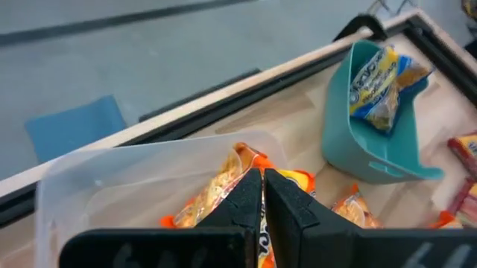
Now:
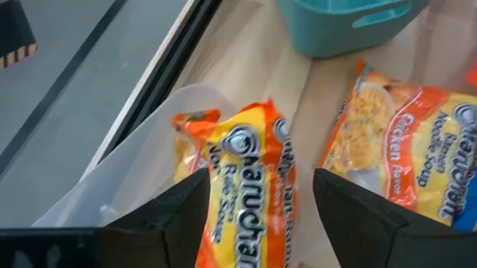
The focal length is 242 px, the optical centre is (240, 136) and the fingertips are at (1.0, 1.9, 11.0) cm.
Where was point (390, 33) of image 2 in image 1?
[381, 182]
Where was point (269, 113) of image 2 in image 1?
[310, 183]
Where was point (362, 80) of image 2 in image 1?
[353, 198]
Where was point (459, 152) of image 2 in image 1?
out of view
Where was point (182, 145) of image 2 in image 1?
[233, 163]
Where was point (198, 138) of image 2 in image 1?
[254, 166]
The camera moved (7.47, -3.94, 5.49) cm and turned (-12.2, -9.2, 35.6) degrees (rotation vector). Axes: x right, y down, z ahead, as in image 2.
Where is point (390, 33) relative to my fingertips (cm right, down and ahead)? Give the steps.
Match in image 1: (381, 182)
Lens distortion: small
With the camera's turn undone = (381, 182) rotated by (12.2, 9.2, -35.6) degrees = (425, 19)
Disparity in x = 425 - 390 = 35 px
Pixels from centre = 425 - 240 = 185 px
Depth = (focal length * move right - pixels from centre * move ahead) / disparity = (242 * 7.47 - 185 * 5.49) / 35 = (1807.74 - 1015.65) / 35 = 792.09 / 35 = 22.6 cm
Right of the camera ~ 14.2 cm
Down from the camera ~ -9.7 cm
From the fingertips = (right, down, depth) - fingertips = (14.2, -9.7, 22.6) - (1.0, 1.9, 11.0) = (13.2, -11.6, 11.6) cm
Would closing now pinch that exact spot? no
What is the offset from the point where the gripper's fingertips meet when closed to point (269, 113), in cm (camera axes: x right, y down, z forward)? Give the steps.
Match in image 1: (310, 183)
Lens distortion: small
With the camera's turn undone = (310, 183) rotated by (12.2, 9.2, -35.6) degrees = (352, 70)
Disparity in x = 352 - 269 = 83 px
Pixels from centre = 352 - 240 = 112 px
Depth = (focal length * move right - pixels from centre * move ahead) / disparity = (242 * 7.47 - 112 * 5.49) / 83 = (1807.74 - 614.88) / 83 = 1192.86 / 83 = 14.4 cm
Right of the camera = (x - centre x) * depth / focal length = (269 - 240) * 14.4 / 242 = 1.7 cm
Down from the camera = (y - centre y) * depth / focal length = (113 - 136) * 14.4 / 242 = -1.4 cm
From the fingertips = (right, down, depth) - fingertips = (1.7, -1.4, 14.4) - (1.0, 1.9, 11.0) = (0.7, -3.3, 3.4) cm
Would closing now pinch that exact spot? no
